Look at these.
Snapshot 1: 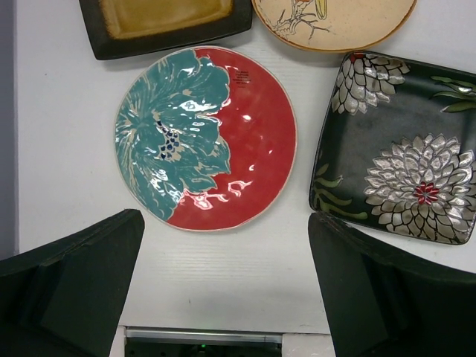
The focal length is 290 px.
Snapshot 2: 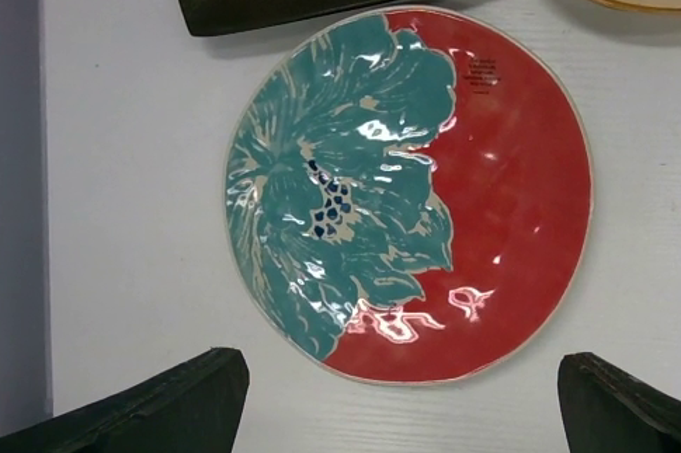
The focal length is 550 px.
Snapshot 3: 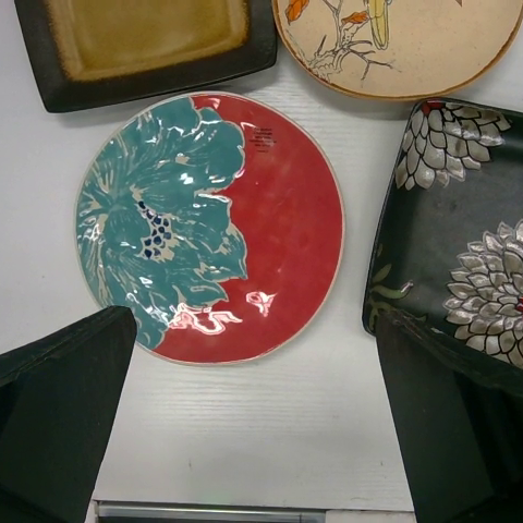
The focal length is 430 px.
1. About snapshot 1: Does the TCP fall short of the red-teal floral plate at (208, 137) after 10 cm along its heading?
yes
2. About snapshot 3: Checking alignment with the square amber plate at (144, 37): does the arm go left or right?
left
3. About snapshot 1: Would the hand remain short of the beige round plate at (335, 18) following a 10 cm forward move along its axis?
yes
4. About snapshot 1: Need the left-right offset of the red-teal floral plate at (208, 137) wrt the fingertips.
2.7 cm left
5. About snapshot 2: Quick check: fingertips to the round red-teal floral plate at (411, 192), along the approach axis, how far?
~17.3 cm
